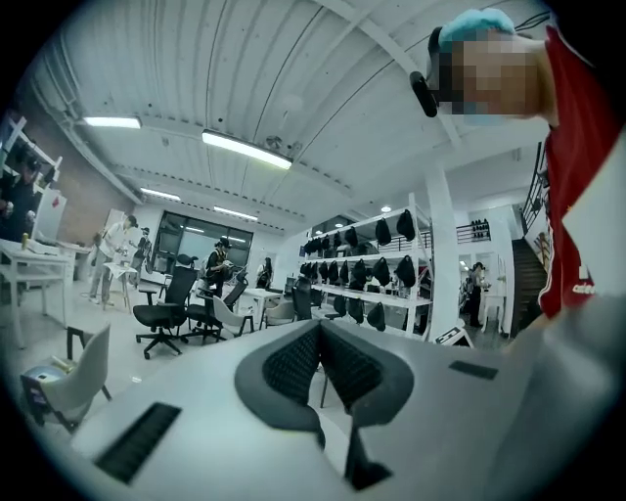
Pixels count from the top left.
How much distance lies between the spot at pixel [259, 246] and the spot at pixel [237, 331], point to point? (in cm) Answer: 367 cm
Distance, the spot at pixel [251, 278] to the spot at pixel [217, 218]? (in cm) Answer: 236 cm
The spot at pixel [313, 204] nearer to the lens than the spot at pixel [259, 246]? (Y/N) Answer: Y
